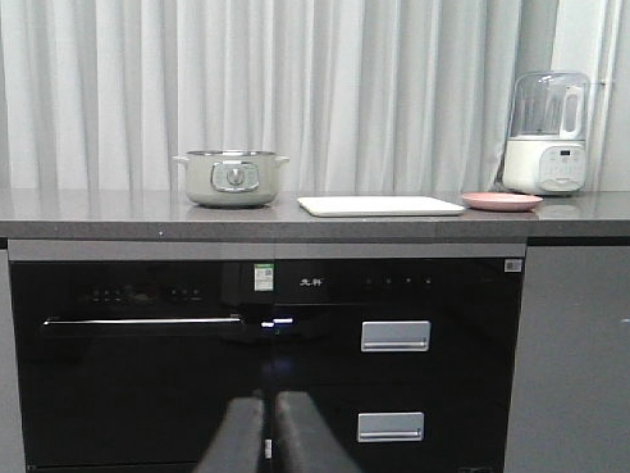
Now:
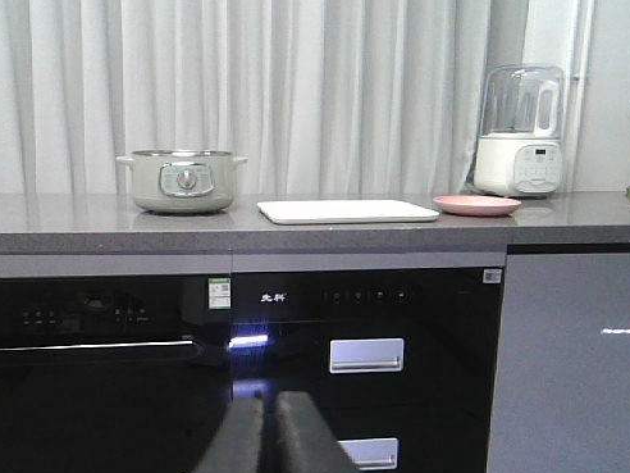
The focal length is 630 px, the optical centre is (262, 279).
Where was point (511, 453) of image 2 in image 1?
[530, 430]
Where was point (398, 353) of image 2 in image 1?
[425, 334]
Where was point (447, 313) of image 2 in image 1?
[470, 299]
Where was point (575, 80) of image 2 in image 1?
[601, 85]
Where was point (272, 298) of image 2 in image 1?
[310, 282]
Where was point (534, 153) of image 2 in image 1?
[559, 154]
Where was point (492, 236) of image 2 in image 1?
[513, 229]
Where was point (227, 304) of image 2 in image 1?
[270, 287]
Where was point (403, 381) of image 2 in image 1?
[429, 360]
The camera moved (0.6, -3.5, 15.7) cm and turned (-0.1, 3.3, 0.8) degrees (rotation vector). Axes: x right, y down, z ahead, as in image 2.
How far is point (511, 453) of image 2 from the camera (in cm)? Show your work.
Match in image 1: (530, 430)
Lens distortion: small
Corrected for the turn = (530, 430) rotated by (0.1, -3.3, -0.8) degrees = (490, 422)
Disparity in y = 422 - 453 = -31 px
Pixels from centre = 422 - 279 = 143 px
Depth = (focal length * move down - pixels from centre * move ahead) / disparity = (630 * (-3.5) - 143 * 15.7) / (-31) = (-2205 - 2245.1) / (-31) = -4450.1 / (-31) = 143.6 cm
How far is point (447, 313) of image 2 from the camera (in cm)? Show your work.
Match in image 1: (470, 299)
Lens distortion: small
Corrected for the turn = (470, 299) rotated by (0.1, -3.3, -0.8) degrees = (431, 295)
Disparity in y = 295 - 313 = -18 px
Pixels from centre = 295 - 279 = 16 px
Depth = (focal length * move down - pixels from centre * move ahead) / disparity = (630 * (-3.5) - 16 * 15.7) / (-18) = (-2205 - 251.2) / (-18) = -2456.2 / (-18) = 136.5 cm
